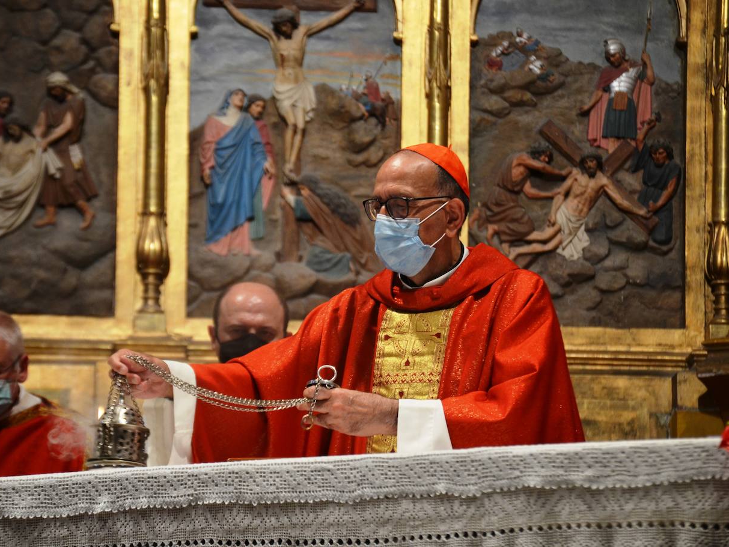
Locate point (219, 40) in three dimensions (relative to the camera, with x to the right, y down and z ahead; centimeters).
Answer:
(-96, -155, 761)

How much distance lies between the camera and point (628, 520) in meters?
2.51

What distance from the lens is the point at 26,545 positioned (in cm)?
284

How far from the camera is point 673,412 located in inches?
284

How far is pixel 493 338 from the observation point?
390 centimetres

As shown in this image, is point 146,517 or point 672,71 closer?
point 146,517

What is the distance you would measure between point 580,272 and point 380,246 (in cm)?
367

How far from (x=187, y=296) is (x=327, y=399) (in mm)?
4157

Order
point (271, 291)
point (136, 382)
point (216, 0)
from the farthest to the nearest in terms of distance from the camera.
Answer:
point (216, 0) → point (271, 291) → point (136, 382)

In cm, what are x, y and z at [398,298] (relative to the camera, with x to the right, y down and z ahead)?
(13, 9, 424)

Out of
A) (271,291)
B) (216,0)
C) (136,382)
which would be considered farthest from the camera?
(216,0)

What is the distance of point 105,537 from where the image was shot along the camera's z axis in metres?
2.79

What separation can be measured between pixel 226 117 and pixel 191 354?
5.20ft

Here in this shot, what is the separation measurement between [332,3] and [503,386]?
4738 millimetres

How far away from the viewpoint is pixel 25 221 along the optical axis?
7298 mm

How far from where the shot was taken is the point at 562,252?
7.51 meters

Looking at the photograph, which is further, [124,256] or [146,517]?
[124,256]

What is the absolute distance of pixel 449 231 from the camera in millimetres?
4177

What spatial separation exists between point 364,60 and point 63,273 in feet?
7.91

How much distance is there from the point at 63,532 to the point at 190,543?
1.09 ft

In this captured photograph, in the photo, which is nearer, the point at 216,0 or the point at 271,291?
the point at 271,291

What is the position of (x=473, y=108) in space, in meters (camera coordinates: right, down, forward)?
(0.73, -1.09, 7.61)

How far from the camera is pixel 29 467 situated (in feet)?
16.0
